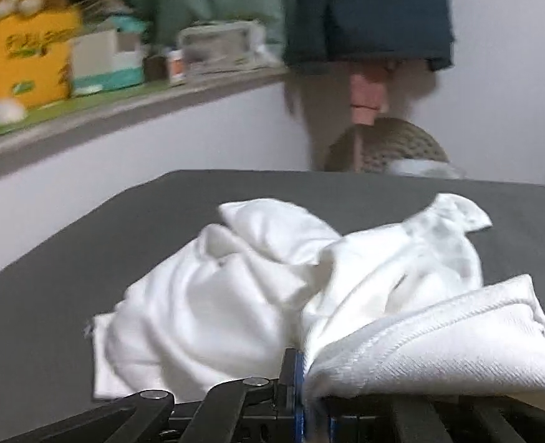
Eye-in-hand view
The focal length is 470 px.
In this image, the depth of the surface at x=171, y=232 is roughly 63.5 cm.
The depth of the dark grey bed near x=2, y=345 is 39.6 cm.
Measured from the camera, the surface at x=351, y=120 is 174.5 cm away.
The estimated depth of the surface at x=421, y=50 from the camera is 132.6 cm.
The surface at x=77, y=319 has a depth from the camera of 43.8 cm.
